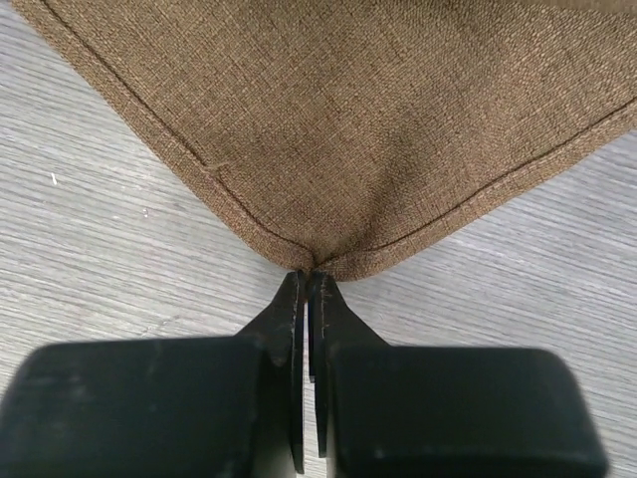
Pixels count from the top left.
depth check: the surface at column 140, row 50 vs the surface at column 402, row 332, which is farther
the surface at column 402, row 332
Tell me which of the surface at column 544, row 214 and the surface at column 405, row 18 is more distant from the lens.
the surface at column 544, row 214
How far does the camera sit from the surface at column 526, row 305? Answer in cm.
15.3cm
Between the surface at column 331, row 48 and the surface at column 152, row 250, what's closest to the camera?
the surface at column 331, row 48
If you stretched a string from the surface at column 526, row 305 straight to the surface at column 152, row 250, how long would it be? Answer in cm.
14.8cm
